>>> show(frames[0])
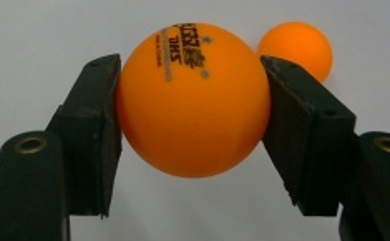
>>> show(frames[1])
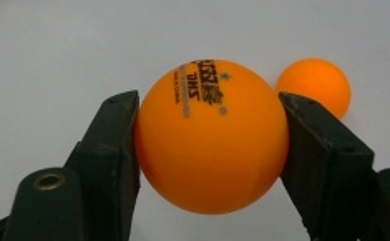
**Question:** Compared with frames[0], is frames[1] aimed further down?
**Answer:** no

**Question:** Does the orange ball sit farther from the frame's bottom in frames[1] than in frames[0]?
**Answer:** no

